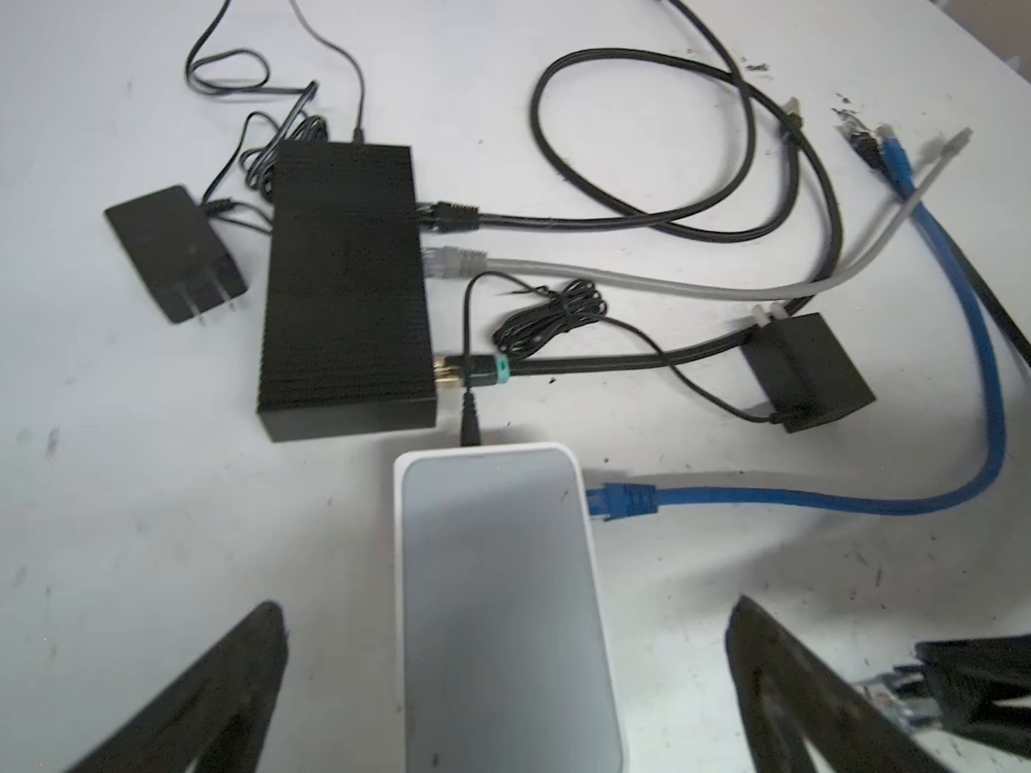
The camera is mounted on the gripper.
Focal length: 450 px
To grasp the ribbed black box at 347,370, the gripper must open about 6.3 cm.
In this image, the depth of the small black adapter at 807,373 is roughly 21.5 cm.
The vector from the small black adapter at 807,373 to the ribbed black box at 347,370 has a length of 20.9 cm.
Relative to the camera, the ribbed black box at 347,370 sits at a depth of 17.6 cm.
